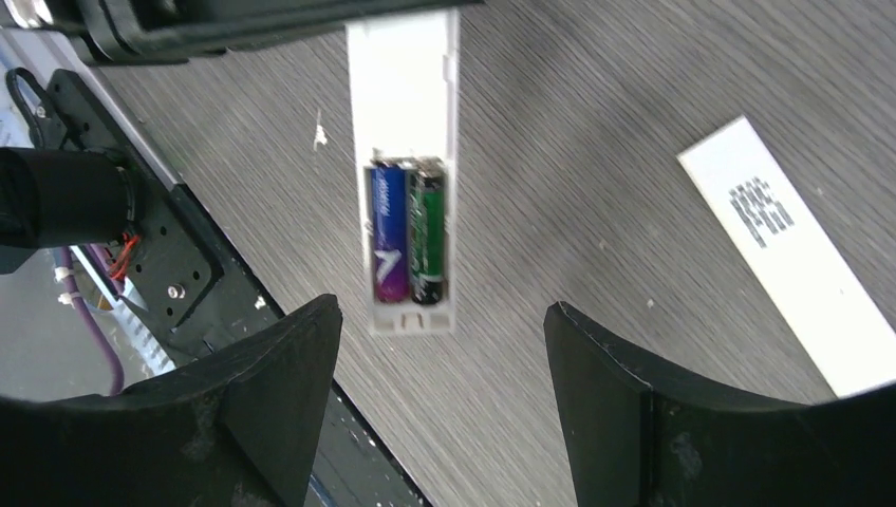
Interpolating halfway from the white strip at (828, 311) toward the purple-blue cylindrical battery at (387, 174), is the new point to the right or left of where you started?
left

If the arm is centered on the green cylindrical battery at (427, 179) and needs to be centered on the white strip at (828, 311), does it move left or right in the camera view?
right

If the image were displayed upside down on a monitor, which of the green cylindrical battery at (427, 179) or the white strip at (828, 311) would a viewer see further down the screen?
the green cylindrical battery

